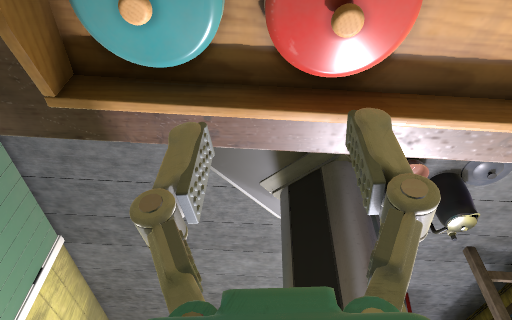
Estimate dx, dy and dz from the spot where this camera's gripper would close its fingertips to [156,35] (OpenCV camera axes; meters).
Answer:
(-0.080, -0.086, 0.132)

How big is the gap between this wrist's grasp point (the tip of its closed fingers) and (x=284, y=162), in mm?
1029

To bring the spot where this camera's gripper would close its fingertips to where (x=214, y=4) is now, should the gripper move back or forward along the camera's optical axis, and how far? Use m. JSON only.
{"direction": "forward", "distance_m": 0.120}

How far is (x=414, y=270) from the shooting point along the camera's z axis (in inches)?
83.71

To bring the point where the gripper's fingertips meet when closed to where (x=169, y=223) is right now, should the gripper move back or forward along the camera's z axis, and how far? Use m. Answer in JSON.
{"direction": "back", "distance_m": 0.029}

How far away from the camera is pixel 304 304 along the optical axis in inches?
2.45

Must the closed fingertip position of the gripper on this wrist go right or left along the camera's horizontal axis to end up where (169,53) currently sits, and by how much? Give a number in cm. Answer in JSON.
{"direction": "left", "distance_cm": 7.4}

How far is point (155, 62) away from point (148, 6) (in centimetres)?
5.4

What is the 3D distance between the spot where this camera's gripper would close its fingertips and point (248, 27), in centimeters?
18.2

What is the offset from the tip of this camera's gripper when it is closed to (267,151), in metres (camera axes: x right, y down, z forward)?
(0.030, -0.022, 0.994)

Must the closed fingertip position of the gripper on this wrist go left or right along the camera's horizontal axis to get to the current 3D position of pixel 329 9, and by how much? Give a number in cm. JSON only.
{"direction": "right", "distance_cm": 4.3}

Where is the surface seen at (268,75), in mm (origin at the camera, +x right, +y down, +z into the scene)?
(11, -74, 300)

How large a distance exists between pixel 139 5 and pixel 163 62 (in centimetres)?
5.6

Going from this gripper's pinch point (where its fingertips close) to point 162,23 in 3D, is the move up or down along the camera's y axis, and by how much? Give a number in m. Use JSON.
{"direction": "up", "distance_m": 0.092}

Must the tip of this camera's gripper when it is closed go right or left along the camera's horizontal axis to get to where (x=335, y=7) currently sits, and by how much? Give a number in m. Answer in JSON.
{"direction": "right", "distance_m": 0.046}

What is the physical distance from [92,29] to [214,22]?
0.297 feet

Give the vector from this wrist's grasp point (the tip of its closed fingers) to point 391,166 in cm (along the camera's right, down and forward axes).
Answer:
(3.0, 0.7, -2.4)

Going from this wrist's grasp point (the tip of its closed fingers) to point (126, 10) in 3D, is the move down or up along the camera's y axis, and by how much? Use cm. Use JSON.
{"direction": "up", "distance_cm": 9.1}

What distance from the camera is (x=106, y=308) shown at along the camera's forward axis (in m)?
2.631

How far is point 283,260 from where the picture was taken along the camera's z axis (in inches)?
40.28
